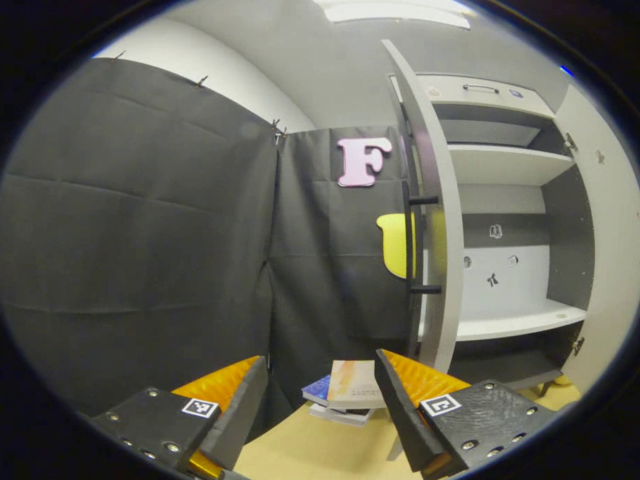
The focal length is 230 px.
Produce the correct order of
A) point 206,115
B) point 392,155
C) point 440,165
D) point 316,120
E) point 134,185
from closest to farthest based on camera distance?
point 440,165, point 134,185, point 206,115, point 392,155, point 316,120

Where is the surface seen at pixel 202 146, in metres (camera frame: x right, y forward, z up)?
(-0.473, 0.737, 0.438)

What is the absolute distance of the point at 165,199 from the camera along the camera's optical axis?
598 millimetres

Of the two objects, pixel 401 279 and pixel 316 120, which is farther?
pixel 316 120

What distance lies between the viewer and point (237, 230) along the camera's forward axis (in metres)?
0.90

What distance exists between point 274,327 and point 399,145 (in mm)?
1244

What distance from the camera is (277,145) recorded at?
3.918 ft

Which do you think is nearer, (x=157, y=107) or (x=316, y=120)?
(x=157, y=107)

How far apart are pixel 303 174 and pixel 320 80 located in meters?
1.89

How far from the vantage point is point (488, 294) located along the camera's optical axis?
52.0 cm

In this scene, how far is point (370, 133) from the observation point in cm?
106.3

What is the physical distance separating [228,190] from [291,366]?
1.03 m

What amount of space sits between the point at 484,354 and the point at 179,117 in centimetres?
145.8

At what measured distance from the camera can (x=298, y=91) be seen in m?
2.15

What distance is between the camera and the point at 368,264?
95.7 centimetres

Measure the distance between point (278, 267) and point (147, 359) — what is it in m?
0.77

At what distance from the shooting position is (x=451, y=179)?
0.551 feet

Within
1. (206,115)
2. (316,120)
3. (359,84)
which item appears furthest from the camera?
(316,120)

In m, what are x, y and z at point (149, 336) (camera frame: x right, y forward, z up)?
(-0.530, 0.474, -0.336)

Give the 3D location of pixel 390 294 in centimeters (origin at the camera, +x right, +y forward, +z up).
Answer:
(31.2, 90.7, -26.9)

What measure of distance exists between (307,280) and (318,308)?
6.22 inches

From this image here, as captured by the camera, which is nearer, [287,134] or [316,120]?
[287,134]

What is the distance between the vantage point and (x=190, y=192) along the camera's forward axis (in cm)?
69.4
